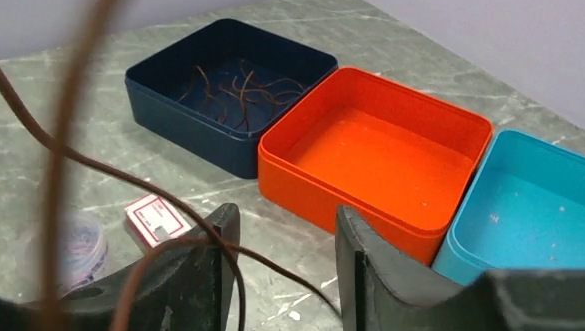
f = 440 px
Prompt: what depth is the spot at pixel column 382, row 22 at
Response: Around 72.4 cm.

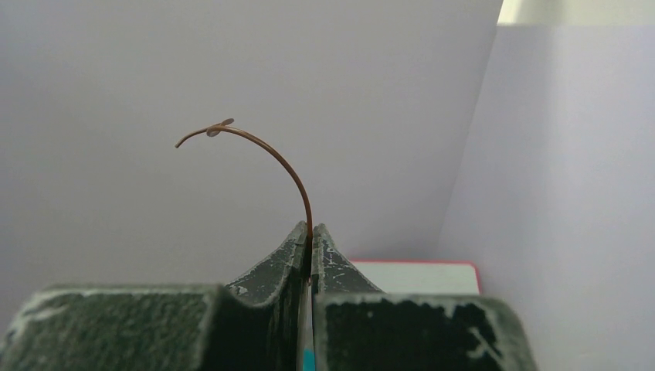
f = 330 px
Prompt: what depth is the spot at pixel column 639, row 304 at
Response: Around 64.2 cm.

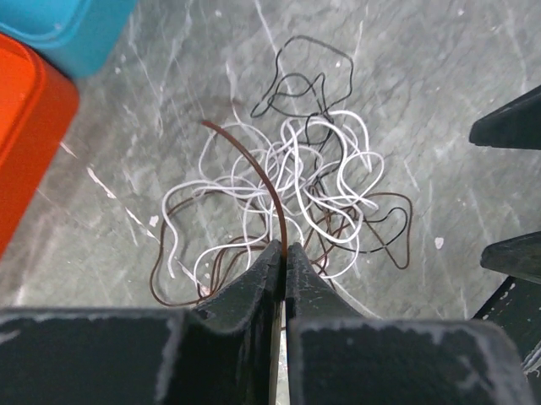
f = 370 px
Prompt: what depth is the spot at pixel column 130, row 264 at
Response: Around 29.1 cm.

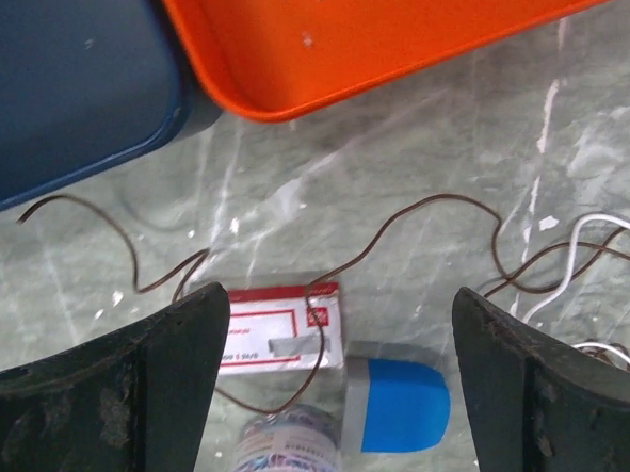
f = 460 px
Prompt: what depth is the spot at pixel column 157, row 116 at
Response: Around 19.6 cm.

